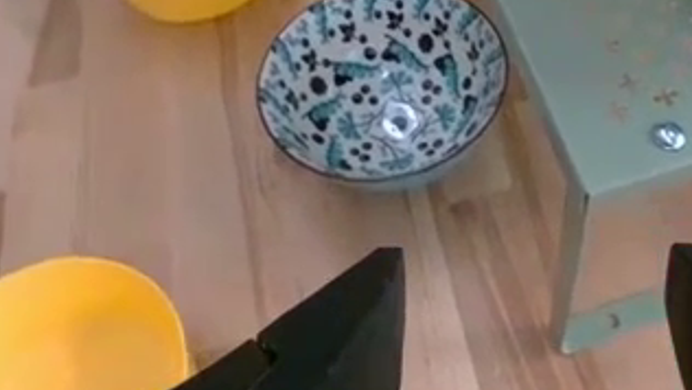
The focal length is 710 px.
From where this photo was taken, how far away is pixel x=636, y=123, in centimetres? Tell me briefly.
That's 19.4 cm.
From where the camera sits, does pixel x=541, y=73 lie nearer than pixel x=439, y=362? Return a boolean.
True
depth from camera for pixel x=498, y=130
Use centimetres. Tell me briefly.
Maybe 37.7 cm.
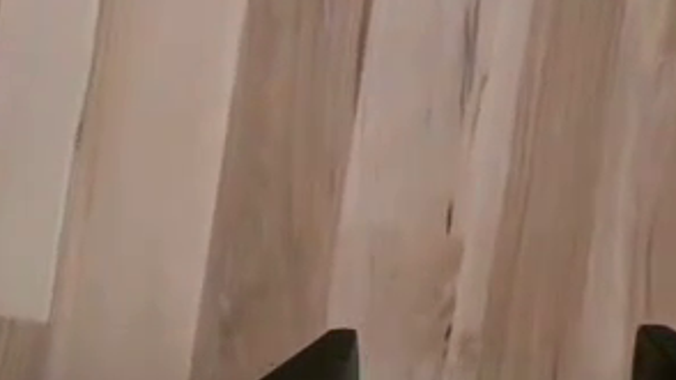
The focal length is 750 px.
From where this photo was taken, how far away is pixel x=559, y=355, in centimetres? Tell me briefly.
That's 25.0 cm.
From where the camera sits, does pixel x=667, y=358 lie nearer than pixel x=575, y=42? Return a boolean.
True
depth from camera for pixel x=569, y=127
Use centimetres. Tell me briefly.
Maybe 25.5 cm.
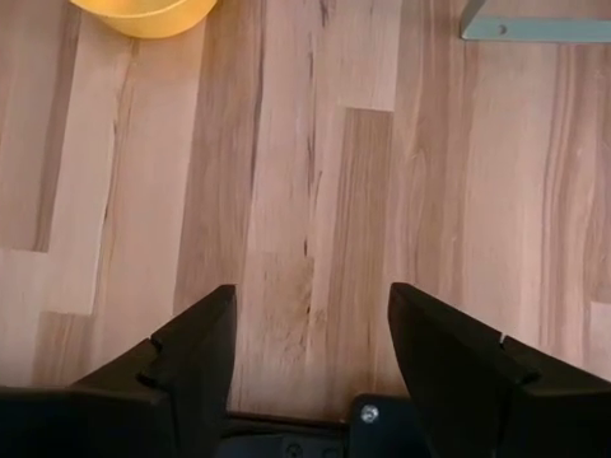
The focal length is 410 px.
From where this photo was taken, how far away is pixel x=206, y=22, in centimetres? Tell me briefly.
That's 27.9 cm.
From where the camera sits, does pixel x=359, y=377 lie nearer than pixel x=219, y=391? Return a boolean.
False
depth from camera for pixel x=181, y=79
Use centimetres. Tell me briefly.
Maybe 27.5 cm.
